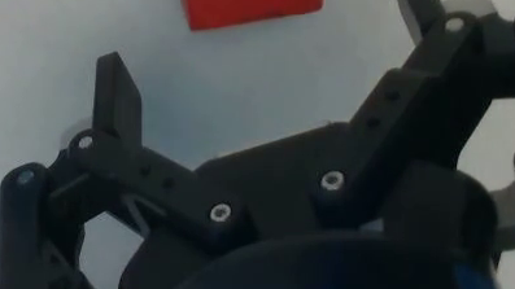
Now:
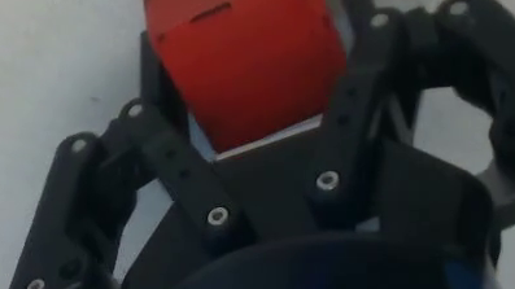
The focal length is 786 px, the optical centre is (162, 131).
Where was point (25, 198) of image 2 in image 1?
[32, 59]
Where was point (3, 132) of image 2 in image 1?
out of view
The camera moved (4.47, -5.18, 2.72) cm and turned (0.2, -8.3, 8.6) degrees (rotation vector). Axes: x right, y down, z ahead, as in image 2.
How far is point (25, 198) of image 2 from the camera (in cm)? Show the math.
Same point in image 1: (32, 59)
Lens distortion: small
With the camera's turn undone = (32, 59) rotated by (-0.2, 8.3, -8.6) degrees = (138, 74)
Parallax in y = 74 - 198 = -124 px
Pixels from centre = 74 - 131 = -57 px
Depth = (focal length * move down - pixels from centre * move ahead) / parallax = (786 * (-5.18) - (-57) * 2.72) / (-124) = (-4071.48 - (-155.04)) / (-124) = -3916.44 / (-124) = 31.6 cm
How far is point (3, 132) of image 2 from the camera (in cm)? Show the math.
Same point in image 1: out of view, so can't triangulate
Depth by eye ~ 29.6 cm
